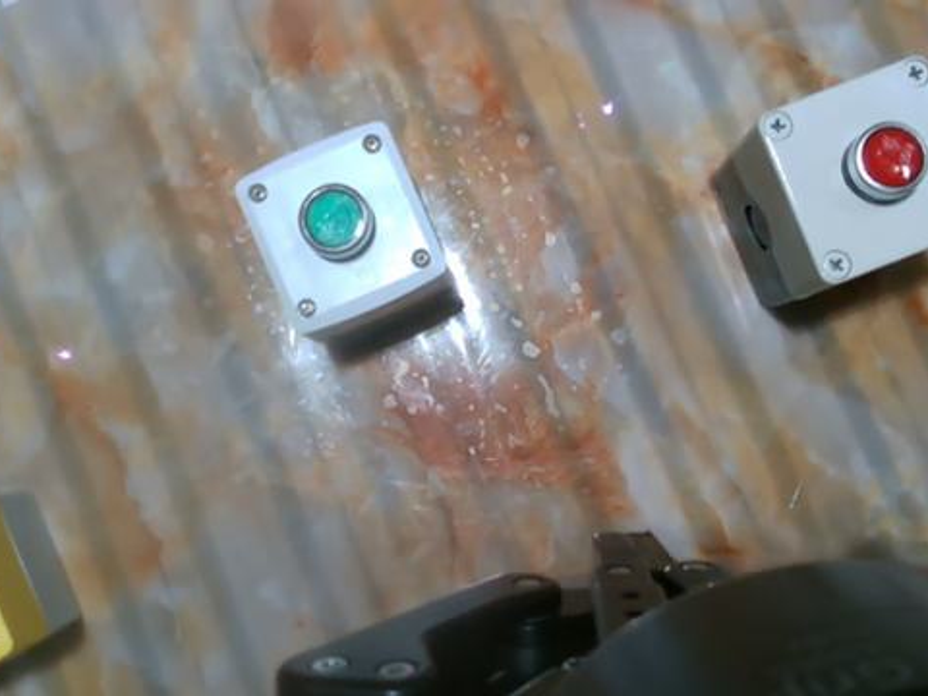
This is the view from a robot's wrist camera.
Exceeds 1.8 centimeters in width: the small green button near (343, 229)?

Yep.

How far off is the small red button near (865, 174) from the small green button near (343, 229)?

Approximately 20.4 centimeters.

What distance separates the small green button near (343, 229) from the camera?

Approximately 35.2 centimeters.

